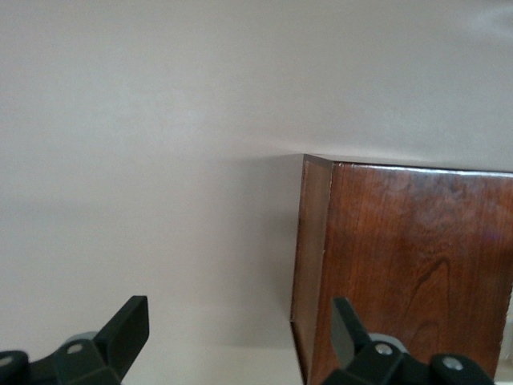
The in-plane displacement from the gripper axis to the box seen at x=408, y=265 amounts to 20 cm to the right and 5 cm down.
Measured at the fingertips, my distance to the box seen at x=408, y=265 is 31 cm.
